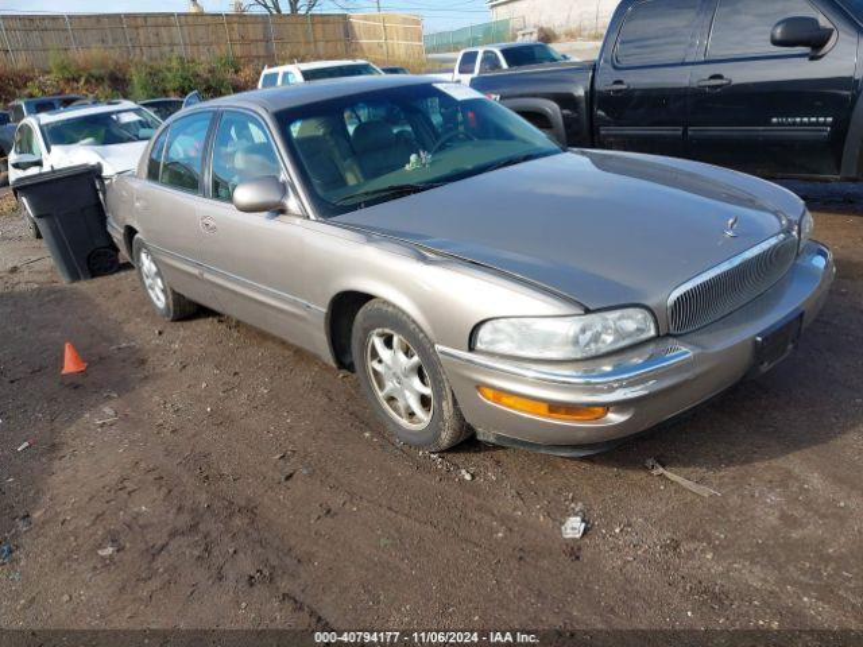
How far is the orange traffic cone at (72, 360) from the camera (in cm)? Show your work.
Endpoints: (69, 342), (69, 374)
Real size: about 22.6 cm
Size in the image = 374 - 342 = 32 px
Focal length: about 700 px
Distance from the camera = focal length * real size / size in the image = 700 * 22.6 / 32 = 494.4 cm
